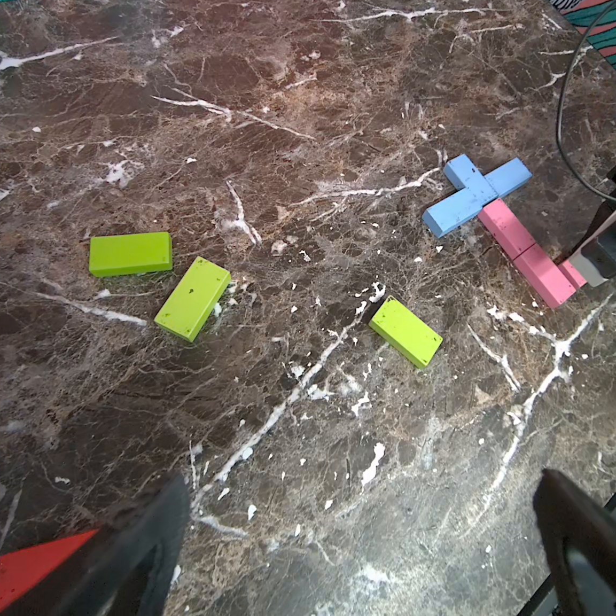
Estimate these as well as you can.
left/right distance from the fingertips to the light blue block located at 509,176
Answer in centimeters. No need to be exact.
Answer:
17 cm to the right
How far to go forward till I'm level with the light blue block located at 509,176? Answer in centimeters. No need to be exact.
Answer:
Roughly 36 cm
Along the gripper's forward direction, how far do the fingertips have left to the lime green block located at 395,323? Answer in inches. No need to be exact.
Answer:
Roughly 8 in
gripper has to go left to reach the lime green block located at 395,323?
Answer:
No
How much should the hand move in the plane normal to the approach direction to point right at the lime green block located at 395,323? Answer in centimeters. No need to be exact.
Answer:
3 cm to the right, then 8 cm down
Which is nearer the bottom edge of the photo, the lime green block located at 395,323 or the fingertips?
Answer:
The fingertips
